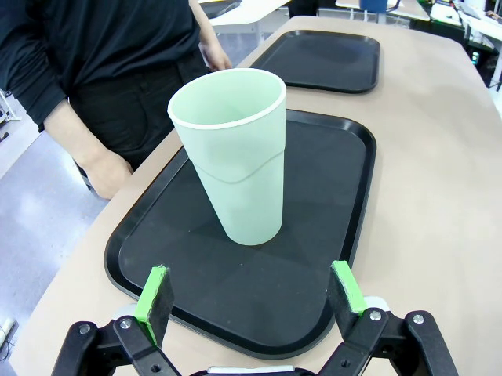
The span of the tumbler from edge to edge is 2.9 inches.
